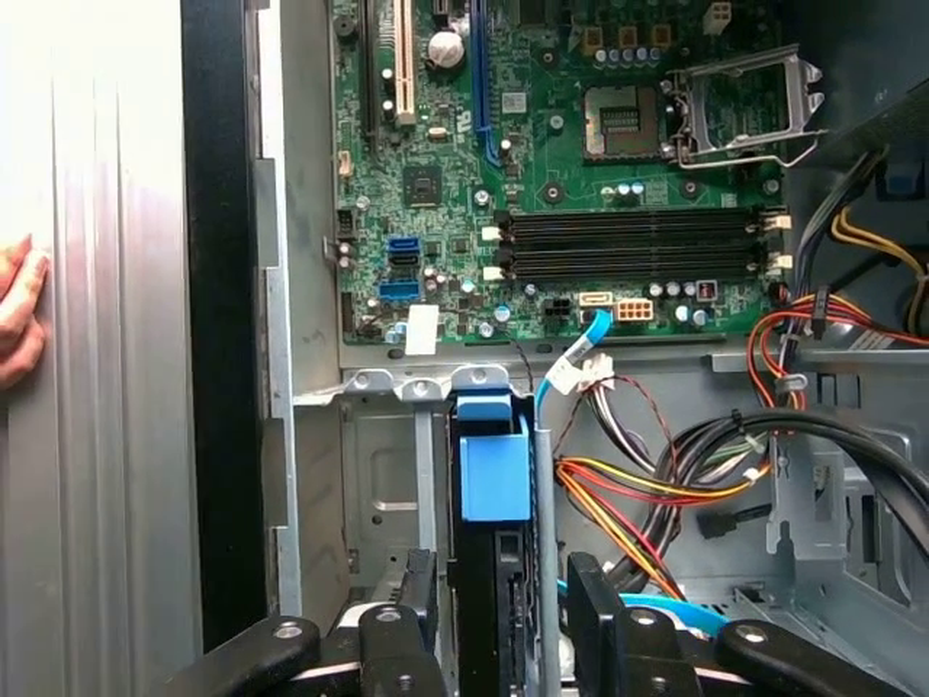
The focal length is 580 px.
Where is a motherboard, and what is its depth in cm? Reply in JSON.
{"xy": [553, 160], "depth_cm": 31.3}
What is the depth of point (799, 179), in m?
0.32
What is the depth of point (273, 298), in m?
0.17
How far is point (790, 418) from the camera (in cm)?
25.7
